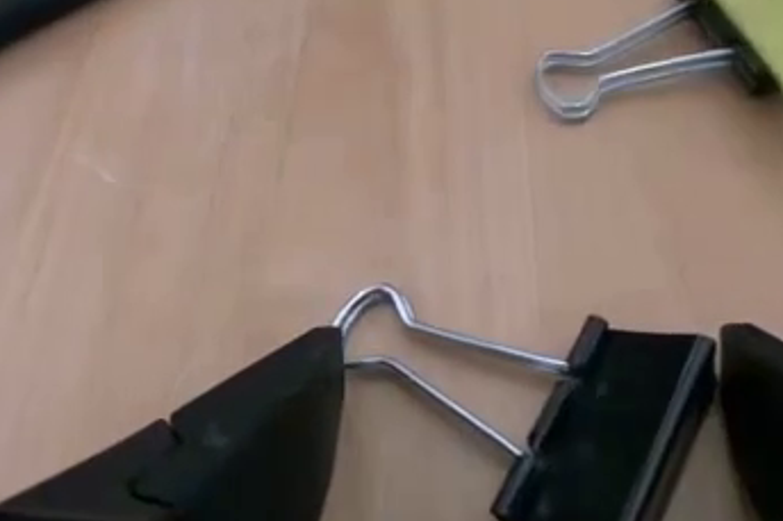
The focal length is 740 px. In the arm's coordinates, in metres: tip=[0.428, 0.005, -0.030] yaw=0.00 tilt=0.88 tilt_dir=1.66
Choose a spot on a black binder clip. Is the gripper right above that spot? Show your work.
Black binder clip: at (602, 444)
Spot straight below the gripper: (528, 357)
Gap right in the picture ≈ 0.008 m
Gap up in the picture ≈ -0.018 m
Picture right, in the arm's axes = (cos(yaw), sin(yaw)) = (cos(0.00), sin(0.00)) = (1.000, 0.000)
Picture up, in the arm's axes = (-sin(yaw), cos(yaw)) = (0.000, 1.000)
Move = gap right × picture right + gap up × picture up = 0.008 × (1.000, 0.000) + (-0.018) × (0.000, 1.000) = (0.008, -0.018) m
Goal = tip + move = (0.428, 0.005) + (0.008, -0.018) = (0.436, -0.013) m
Distance to move = √(0.008² + (-0.018)²) = 0.01970 m
Lined up (within 0.02 m)? 0.01970 < 0.02, so yes
